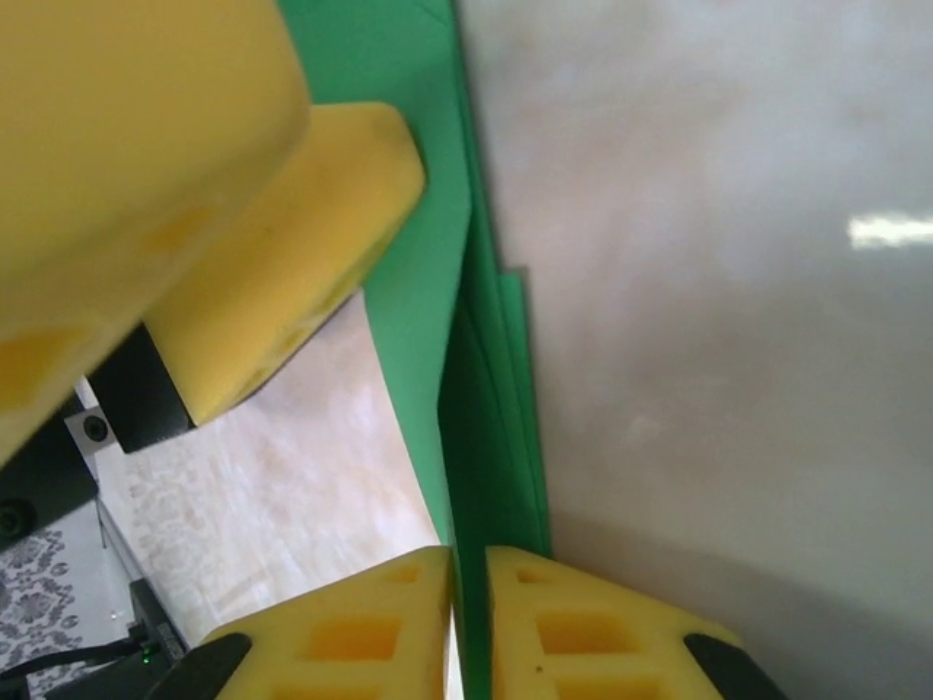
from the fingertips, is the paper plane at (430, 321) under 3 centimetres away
No
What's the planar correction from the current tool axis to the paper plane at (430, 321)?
Left: 0.7 centimetres; up: 3.4 centimetres
